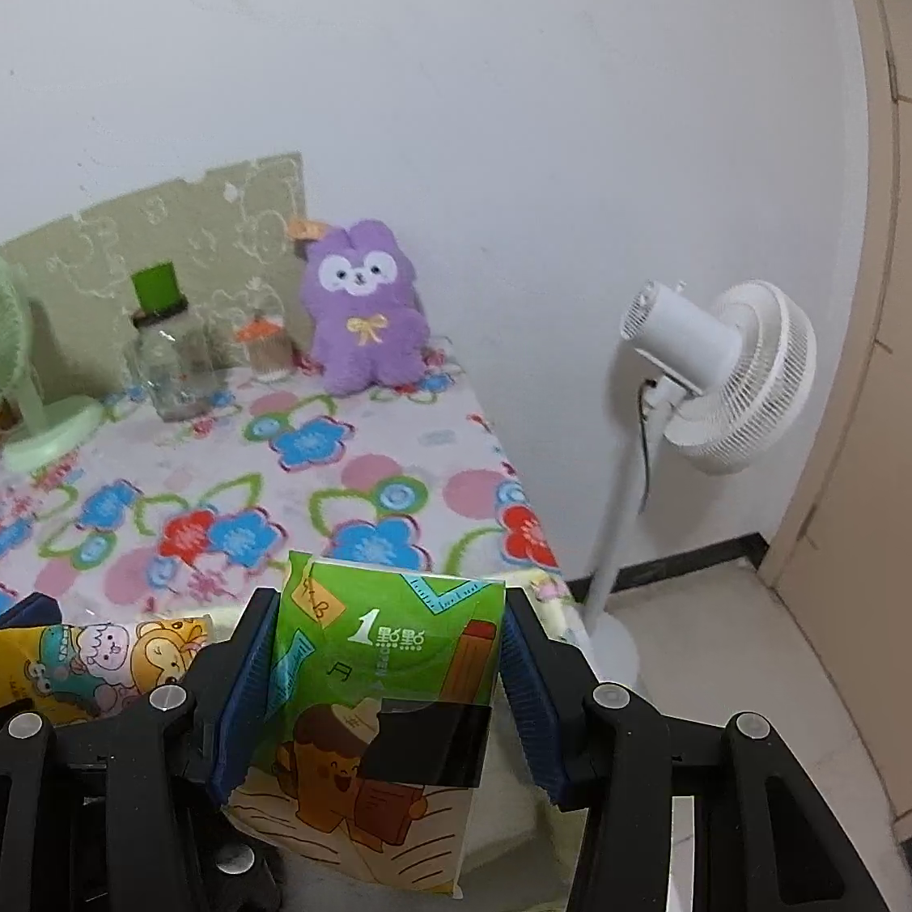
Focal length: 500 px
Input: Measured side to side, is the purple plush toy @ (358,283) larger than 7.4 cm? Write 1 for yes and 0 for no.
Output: 1
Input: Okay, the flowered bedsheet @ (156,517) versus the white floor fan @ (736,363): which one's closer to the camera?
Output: flowered bedsheet
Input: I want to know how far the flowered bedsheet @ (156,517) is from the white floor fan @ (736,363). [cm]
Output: 69.3
